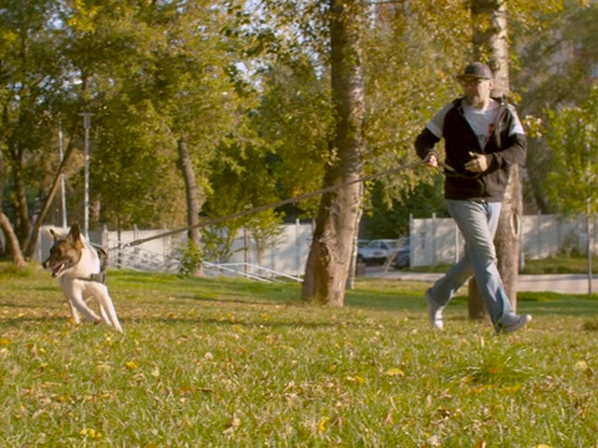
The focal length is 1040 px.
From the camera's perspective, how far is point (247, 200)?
4767cm

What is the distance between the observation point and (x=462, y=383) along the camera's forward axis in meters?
5.61

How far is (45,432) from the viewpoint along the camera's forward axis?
13.6 ft

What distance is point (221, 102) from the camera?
82.8 ft

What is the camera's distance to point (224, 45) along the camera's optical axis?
21.8 meters

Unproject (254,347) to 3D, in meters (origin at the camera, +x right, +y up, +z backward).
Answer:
(-0.30, -0.85, -7.13)

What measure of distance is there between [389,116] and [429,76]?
162 cm

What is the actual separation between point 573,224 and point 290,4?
43849 mm

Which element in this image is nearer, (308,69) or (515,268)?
(515,268)

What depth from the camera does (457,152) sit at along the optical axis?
8.24 meters

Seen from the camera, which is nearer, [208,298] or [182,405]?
[182,405]

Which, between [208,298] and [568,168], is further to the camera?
[568,168]

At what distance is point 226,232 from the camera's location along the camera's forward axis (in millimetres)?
44770

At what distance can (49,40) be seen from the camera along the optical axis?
81.1 ft

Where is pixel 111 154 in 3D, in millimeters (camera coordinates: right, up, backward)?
(-5073, 1871, -28064)

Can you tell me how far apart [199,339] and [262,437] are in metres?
3.73

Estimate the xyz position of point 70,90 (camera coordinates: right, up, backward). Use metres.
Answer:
(-5.95, 3.49, -26.96)

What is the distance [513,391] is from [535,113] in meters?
49.1

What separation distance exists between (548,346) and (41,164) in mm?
35662

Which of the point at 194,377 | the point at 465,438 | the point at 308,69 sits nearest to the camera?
the point at 465,438

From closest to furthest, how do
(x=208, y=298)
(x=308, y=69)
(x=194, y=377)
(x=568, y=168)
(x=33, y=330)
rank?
(x=194, y=377)
(x=33, y=330)
(x=308, y=69)
(x=208, y=298)
(x=568, y=168)

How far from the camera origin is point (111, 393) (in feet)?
16.7

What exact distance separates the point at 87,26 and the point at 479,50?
21.0 ft
